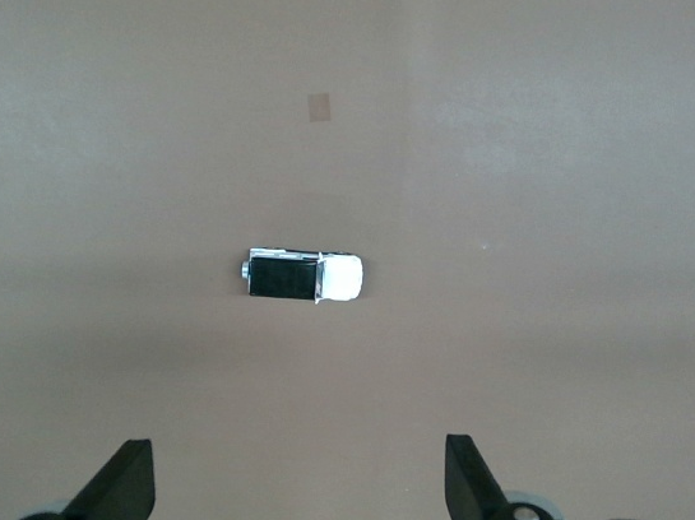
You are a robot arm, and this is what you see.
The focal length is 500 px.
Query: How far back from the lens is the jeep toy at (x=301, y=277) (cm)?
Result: It's 52.2 centimeters away.
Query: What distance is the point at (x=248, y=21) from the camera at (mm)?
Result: Roughly 521 millimeters from the viewpoint.
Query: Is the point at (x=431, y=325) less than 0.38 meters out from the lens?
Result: no
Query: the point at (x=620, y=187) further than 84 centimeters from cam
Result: no
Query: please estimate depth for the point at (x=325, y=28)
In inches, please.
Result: Depth: 20.7 inches.
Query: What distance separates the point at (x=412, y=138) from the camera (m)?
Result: Maybe 0.551 meters.
